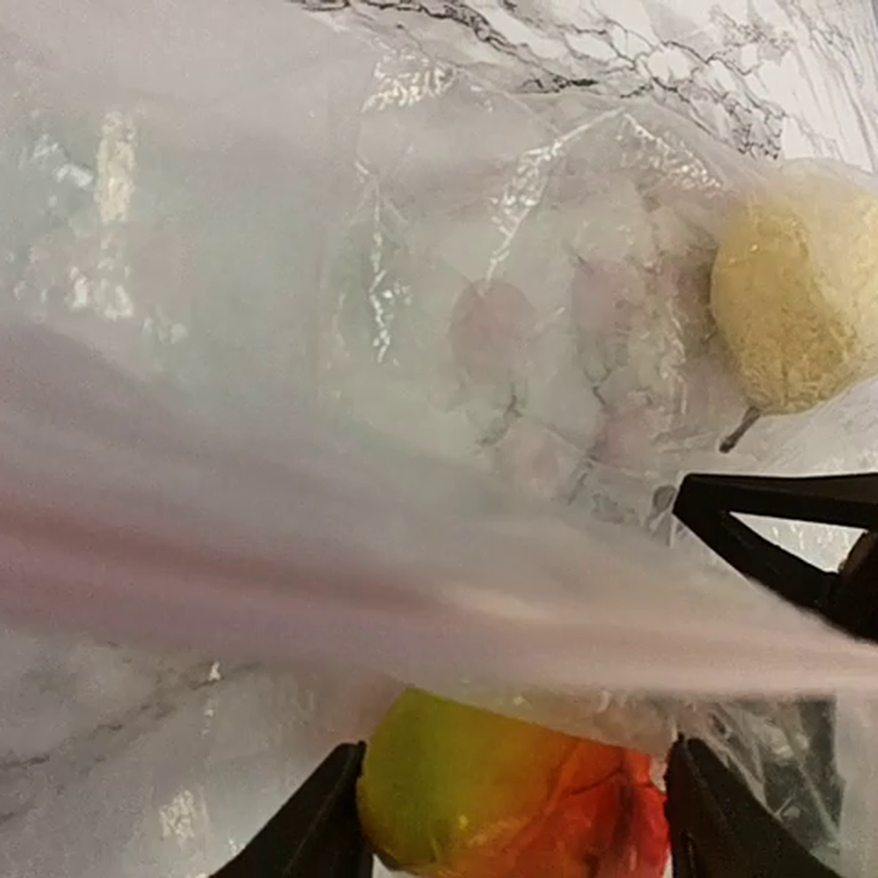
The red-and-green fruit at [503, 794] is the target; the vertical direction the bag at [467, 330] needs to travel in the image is down.
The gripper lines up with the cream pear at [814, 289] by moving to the right.
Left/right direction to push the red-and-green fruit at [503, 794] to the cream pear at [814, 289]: right.
